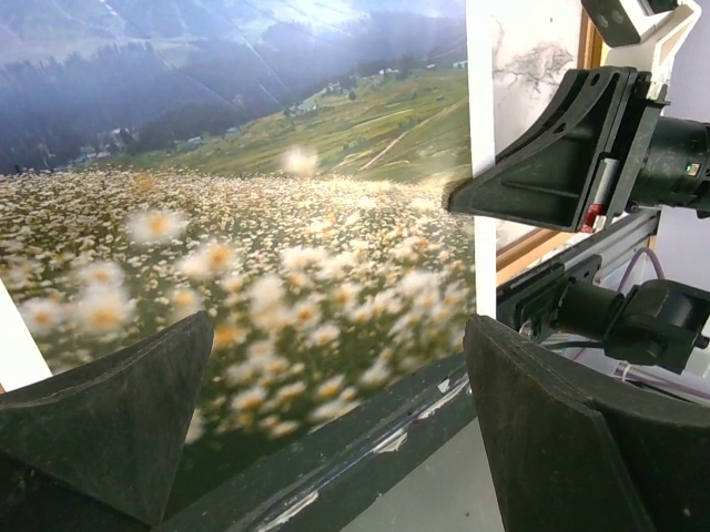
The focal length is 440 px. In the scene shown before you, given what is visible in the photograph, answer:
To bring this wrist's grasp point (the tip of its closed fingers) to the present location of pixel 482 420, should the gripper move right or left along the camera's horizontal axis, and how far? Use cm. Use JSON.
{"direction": "right", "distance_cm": 4.3}

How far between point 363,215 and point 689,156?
0.204 m

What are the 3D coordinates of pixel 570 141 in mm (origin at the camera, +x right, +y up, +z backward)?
(133, 81, -270)

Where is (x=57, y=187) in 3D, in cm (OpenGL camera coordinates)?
(-12.2, 3.4, -17.4)

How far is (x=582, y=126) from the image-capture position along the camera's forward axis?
0.264 metres

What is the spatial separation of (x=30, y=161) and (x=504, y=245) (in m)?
0.371

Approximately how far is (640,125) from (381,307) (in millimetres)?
191

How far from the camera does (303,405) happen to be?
289mm

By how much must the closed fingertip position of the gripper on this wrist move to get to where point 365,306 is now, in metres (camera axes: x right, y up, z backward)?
(0.011, -0.005, -0.140)

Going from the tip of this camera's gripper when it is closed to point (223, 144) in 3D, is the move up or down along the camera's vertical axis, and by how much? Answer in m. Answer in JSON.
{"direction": "up", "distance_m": 0.080}

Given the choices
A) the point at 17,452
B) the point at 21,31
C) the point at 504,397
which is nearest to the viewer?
the point at 17,452

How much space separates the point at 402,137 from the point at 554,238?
258 mm

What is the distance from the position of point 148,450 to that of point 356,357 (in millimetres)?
206

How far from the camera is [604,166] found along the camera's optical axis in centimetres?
26.2

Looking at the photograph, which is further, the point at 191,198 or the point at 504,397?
the point at 191,198

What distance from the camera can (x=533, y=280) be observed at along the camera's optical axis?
485 millimetres

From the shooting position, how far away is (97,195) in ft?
0.602

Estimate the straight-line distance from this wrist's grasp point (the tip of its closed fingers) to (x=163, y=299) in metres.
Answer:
0.109

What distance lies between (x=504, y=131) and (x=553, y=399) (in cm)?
33.6

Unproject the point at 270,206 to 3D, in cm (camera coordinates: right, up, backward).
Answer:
(-4.7, 3.4, -23.1)

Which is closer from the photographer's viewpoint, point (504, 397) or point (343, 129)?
point (504, 397)

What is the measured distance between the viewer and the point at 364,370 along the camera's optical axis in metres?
0.310

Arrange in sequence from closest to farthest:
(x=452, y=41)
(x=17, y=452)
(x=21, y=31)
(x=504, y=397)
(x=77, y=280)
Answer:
(x=17, y=452) < (x=504, y=397) < (x=21, y=31) < (x=77, y=280) < (x=452, y=41)

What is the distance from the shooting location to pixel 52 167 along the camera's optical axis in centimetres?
17.1

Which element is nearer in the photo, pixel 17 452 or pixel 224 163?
pixel 17 452

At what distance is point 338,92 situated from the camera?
23.5 centimetres

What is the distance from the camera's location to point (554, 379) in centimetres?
8.8
